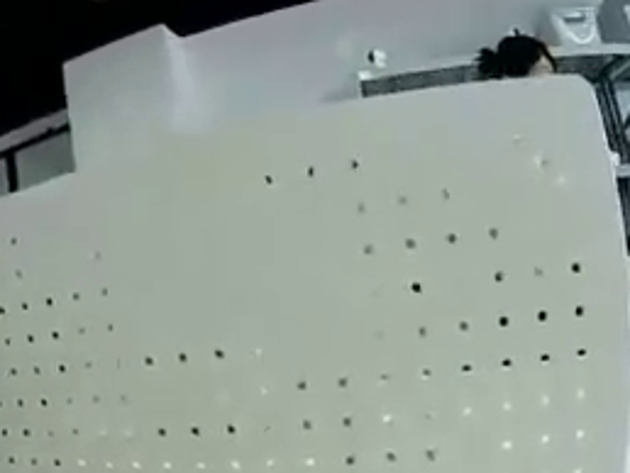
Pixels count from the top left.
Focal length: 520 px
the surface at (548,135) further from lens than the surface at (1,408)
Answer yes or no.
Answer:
No.
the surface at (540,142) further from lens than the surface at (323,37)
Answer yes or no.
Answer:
No.
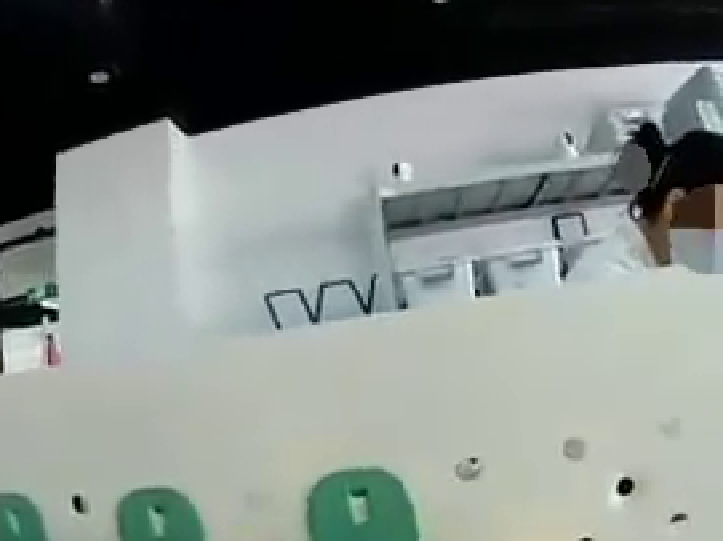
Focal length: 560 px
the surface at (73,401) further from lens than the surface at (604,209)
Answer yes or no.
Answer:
No.
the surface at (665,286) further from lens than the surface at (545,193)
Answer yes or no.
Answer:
No.
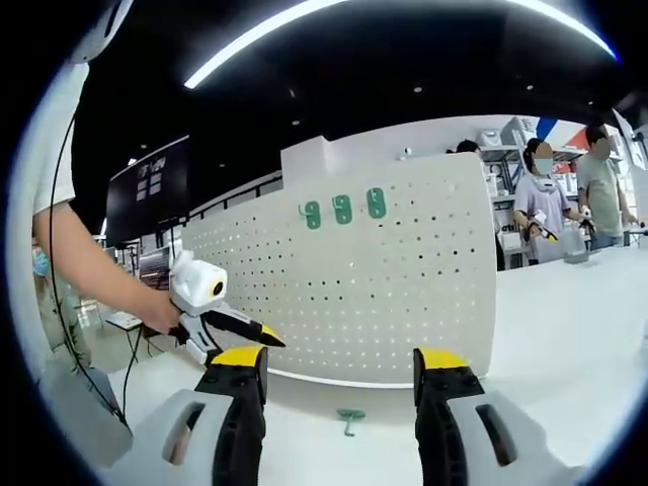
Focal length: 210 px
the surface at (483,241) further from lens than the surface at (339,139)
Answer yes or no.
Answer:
No.
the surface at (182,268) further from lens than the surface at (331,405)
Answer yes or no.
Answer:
No.
